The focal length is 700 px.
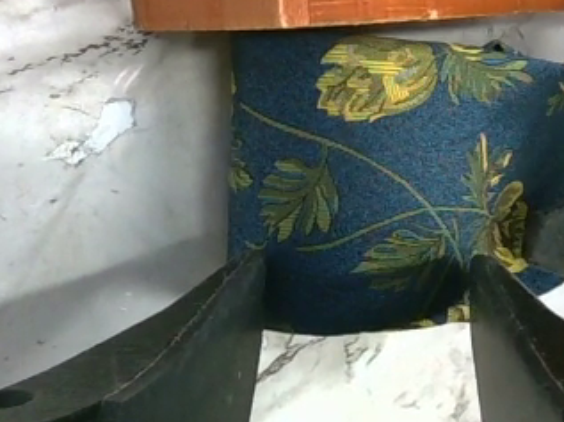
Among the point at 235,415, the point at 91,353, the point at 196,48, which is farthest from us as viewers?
the point at 196,48

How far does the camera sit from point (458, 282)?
0.501 ft

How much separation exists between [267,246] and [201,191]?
29 mm

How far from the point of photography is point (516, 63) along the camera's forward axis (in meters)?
0.15

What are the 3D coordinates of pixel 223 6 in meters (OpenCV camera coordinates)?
(-0.010, -0.037, 0.129)

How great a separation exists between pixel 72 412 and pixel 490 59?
11.1 centimetres

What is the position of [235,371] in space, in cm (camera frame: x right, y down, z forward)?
(-0.8, 2.8, 12.4)

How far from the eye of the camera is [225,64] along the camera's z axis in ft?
0.56

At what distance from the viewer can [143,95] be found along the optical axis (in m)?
0.16

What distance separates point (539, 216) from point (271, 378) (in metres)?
0.09

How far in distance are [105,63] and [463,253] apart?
8.7 cm

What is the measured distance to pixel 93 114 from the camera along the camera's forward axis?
0.15 meters

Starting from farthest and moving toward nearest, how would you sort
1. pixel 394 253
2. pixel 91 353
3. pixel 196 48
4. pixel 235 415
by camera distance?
pixel 196 48 > pixel 394 253 > pixel 235 415 > pixel 91 353

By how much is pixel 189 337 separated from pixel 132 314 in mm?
71

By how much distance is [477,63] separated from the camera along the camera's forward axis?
0.14 meters

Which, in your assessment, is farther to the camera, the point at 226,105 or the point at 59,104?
the point at 226,105

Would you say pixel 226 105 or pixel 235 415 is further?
pixel 226 105

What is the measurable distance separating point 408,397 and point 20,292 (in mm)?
142

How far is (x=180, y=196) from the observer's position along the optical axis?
0.17 metres

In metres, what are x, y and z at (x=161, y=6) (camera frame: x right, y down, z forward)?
(-0.024, -0.042, 0.146)

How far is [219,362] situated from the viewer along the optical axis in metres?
0.11

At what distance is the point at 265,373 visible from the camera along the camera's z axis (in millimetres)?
197

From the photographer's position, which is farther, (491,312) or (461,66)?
(461,66)
